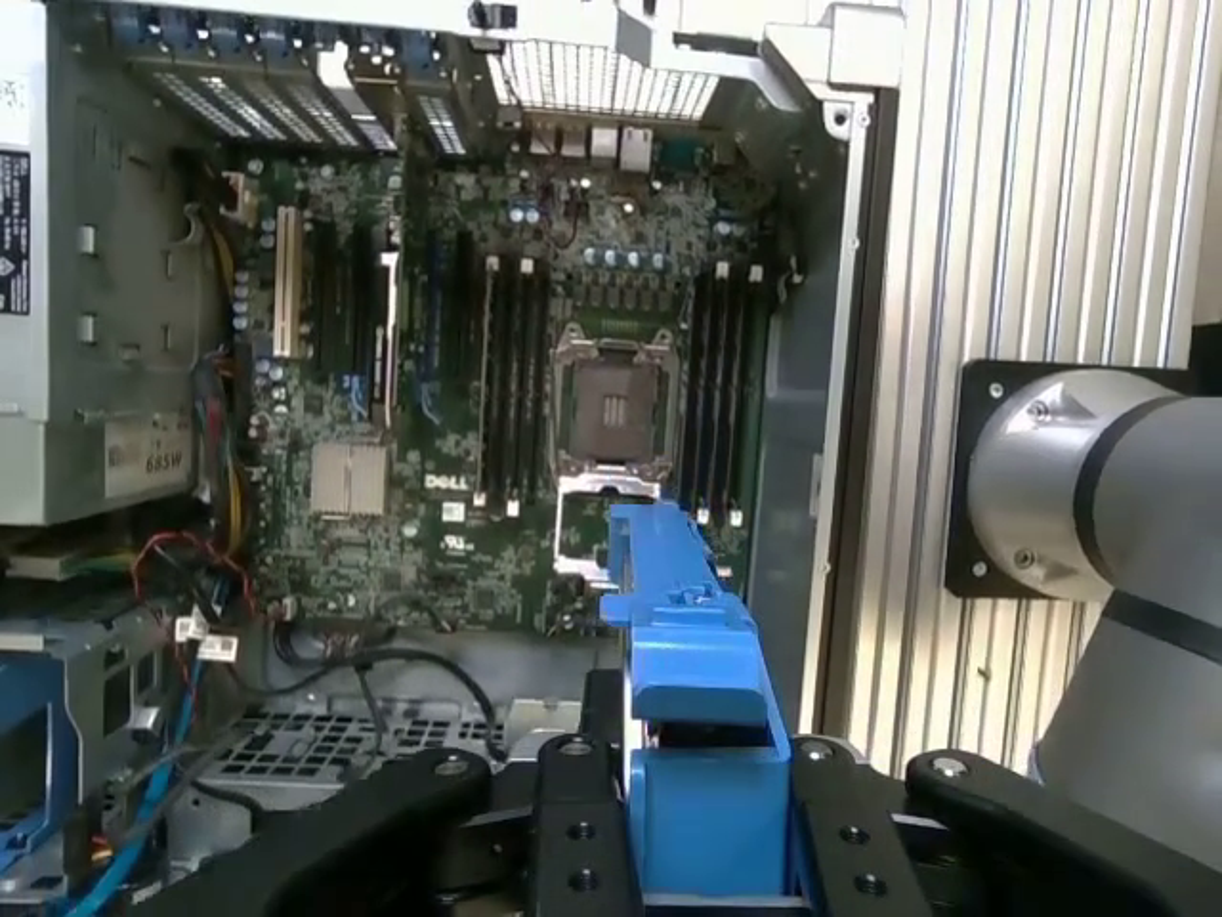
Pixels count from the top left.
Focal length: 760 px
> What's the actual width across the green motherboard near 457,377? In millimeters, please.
About 308 mm.
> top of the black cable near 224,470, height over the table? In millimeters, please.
About 89 mm.
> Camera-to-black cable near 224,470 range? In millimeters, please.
About 390 mm.
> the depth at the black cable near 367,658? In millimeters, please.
About 469 mm.
